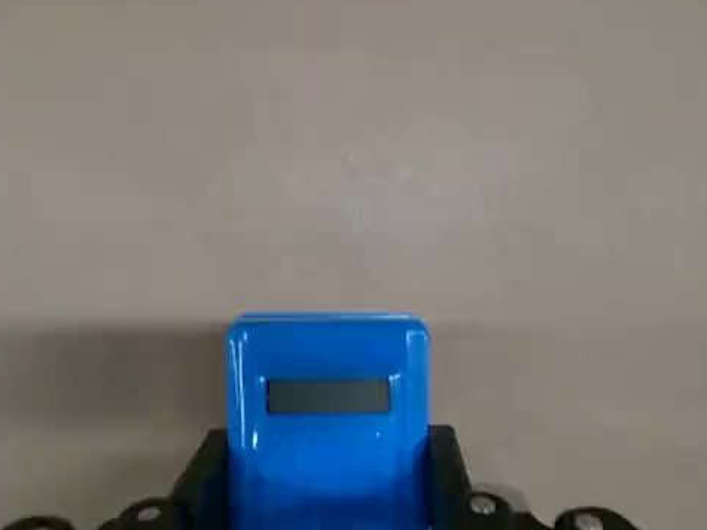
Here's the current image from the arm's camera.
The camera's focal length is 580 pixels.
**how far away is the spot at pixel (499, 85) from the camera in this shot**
~8.2 in.

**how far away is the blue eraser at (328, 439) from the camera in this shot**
~5.6 in.

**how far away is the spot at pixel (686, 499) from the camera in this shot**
~8.4 in.

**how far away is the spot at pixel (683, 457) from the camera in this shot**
~8.4 in.

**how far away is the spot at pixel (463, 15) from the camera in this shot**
~8.2 in.

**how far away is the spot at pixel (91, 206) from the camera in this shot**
~7.7 in.

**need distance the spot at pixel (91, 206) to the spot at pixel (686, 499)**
~9.4 in.

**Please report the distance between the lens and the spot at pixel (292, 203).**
~7.9 in.

